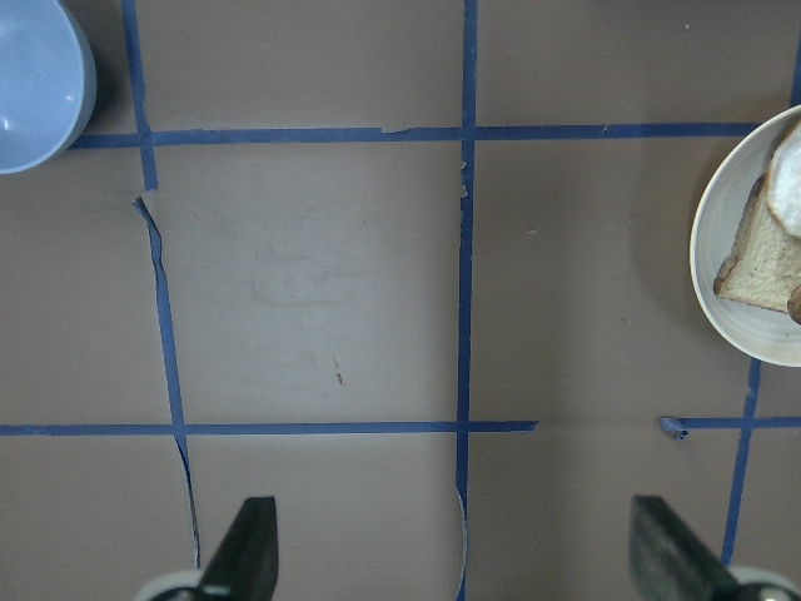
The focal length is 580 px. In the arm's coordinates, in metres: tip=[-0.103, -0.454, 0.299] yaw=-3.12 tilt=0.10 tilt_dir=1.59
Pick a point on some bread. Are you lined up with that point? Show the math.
Bread: at (760, 274)
Going straight down, the gripper lands at: (421, 293)
Offset right in the image ≈ 0.255 m
Offset up in the image ≈ 0.011 m
Image right, in the arm's axes = (cos(yaw), sin(yaw)) = (cos(-3.12), sin(-3.12)) = (-1.000, -0.022)
Image up, in the arm's axes = (-sin(yaw), cos(yaw)) = (0.022, -1.000)
Move = offset right × image right + offset up × image up = 0.255 × (-1.000, -0.022) + 0.011 × (0.022, -1.000) = (-0.255, -0.017) m
New position = tip + move = (-0.103, -0.454) + (-0.255, -0.017) = (-0.358, -0.471) m
Distance to move = √((-0.255)² + (-0.017)²) = 0.256 m
Lined up (within 0.02 m)? 0.256 ≥ 0.02, so no
